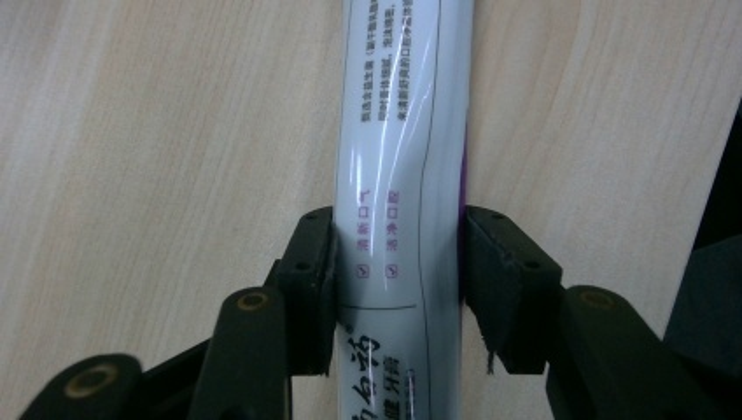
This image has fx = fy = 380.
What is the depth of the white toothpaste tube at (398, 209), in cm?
8.3
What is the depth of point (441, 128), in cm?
7.8
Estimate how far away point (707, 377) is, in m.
0.058
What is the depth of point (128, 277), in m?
0.121
